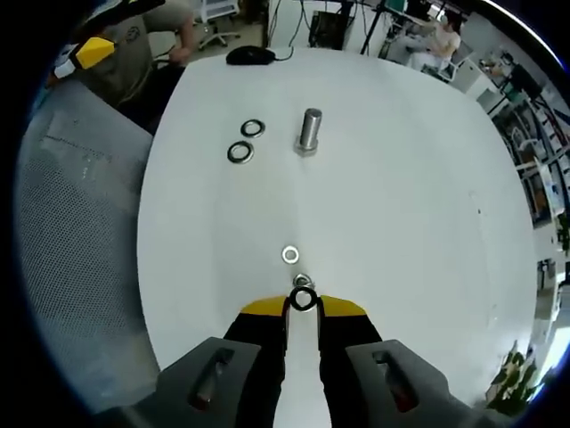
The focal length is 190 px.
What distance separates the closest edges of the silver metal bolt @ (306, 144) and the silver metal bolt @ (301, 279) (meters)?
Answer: 0.142
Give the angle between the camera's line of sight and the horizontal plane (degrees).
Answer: 73
